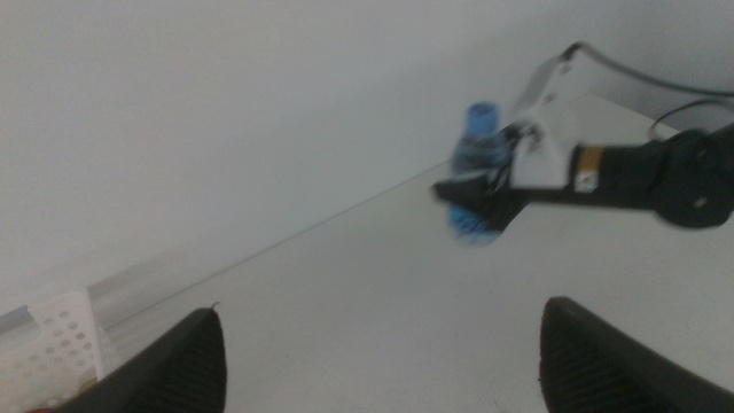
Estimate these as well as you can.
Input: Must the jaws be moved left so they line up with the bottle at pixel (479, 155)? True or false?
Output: false
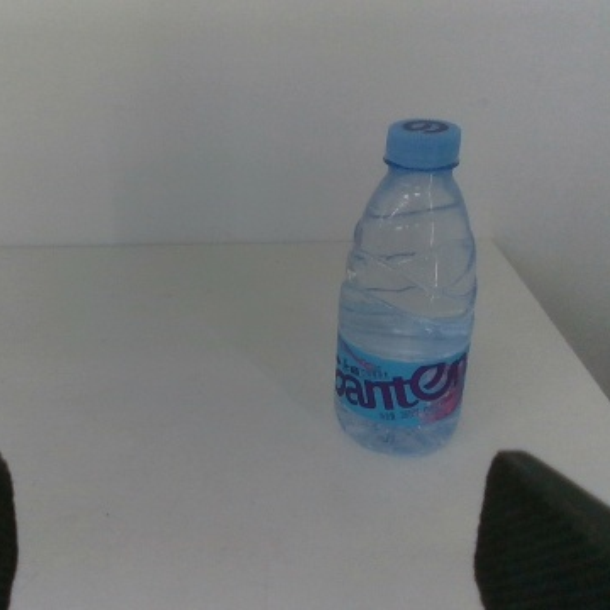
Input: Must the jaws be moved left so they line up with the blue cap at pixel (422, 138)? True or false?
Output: false
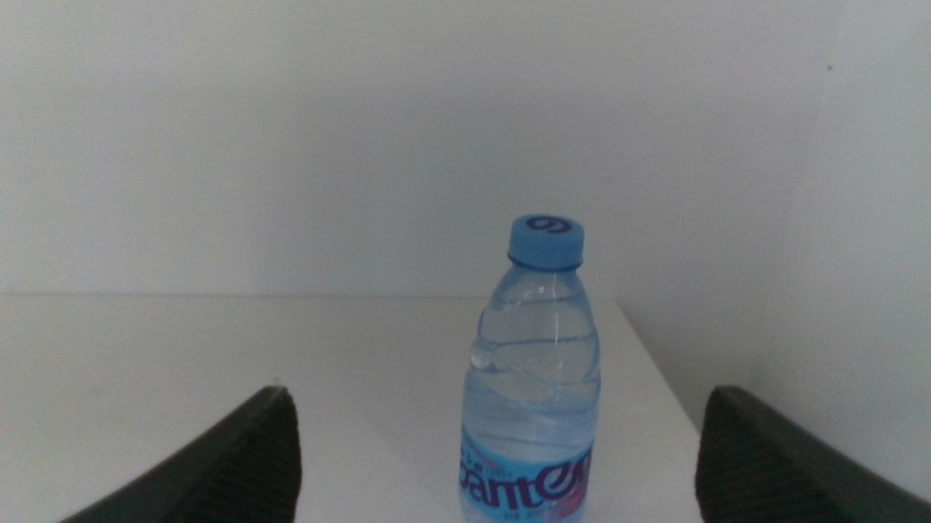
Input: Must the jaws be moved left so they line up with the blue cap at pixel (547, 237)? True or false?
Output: false
